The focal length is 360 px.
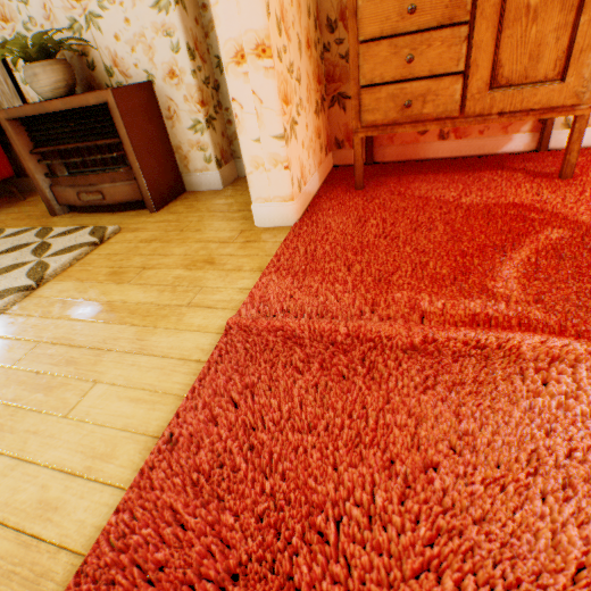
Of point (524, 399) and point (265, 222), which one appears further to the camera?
point (265, 222)

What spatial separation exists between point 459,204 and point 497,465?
1.69 meters

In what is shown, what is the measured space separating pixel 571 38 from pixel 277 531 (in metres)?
2.55

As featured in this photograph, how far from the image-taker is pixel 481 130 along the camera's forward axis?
281 centimetres

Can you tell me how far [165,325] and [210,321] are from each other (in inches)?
8.6

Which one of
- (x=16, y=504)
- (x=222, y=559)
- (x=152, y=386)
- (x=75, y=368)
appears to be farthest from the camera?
(x=75, y=368)

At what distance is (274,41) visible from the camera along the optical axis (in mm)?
1870

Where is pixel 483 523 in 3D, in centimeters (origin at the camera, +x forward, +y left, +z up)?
(82, -42, -51)

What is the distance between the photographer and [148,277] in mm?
2068

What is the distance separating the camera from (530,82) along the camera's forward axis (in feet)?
6.71

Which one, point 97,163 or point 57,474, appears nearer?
point 57,474

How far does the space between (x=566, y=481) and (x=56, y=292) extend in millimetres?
2415

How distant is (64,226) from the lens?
3069mm

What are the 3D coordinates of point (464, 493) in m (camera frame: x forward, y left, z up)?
(0.87, -0.40, -0.47)

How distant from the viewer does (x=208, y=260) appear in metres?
2.14

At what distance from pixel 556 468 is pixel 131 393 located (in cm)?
132

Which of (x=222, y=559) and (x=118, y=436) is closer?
(x=222, y=559)

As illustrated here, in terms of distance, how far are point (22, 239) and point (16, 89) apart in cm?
193

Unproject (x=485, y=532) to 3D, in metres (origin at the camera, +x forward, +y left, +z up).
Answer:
(0.81, -0.42, -0.52)

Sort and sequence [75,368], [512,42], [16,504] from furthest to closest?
[512,42] > [75,368] > [16,504]

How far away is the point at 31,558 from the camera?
34.8 inches

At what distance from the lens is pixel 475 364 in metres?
1.20

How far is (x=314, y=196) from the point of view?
2.70m
